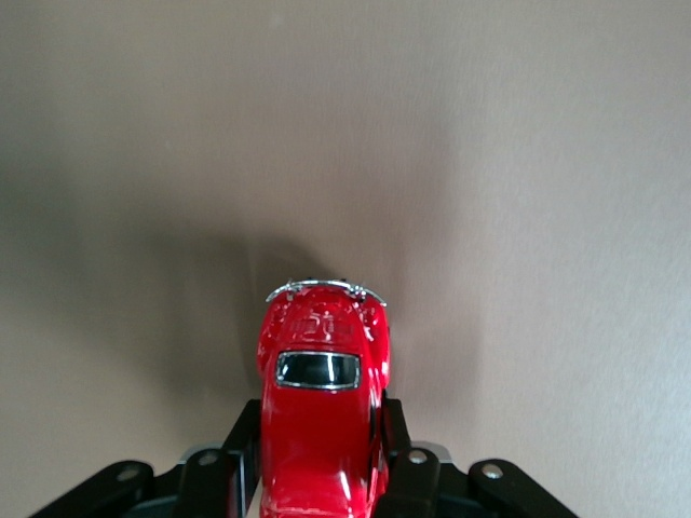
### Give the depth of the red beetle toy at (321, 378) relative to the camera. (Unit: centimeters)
around 12.5 cm

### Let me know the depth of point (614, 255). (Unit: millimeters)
around 136 mm

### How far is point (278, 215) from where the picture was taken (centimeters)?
around 14.5 cm

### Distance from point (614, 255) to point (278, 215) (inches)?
around 4.4 in

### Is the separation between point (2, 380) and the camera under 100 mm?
nope

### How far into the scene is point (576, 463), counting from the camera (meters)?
around 0.154 m

